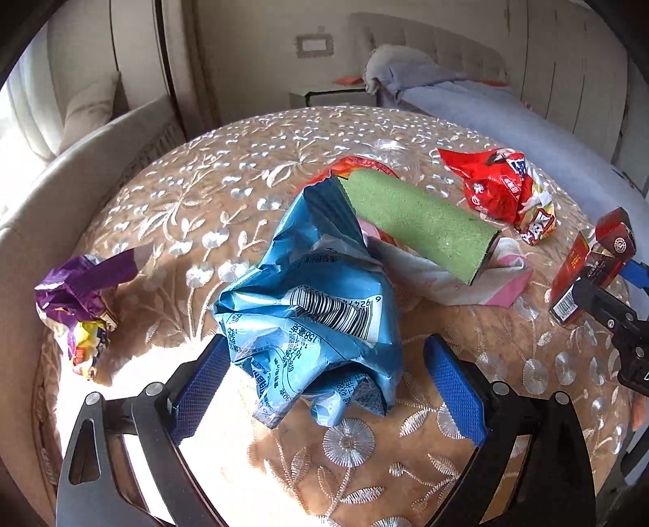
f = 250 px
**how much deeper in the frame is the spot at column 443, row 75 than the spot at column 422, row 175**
Approximately 0.882 metres

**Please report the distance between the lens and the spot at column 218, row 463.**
Approximately 0.088 metres

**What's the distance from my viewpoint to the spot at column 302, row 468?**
Approximately 0.089 metres

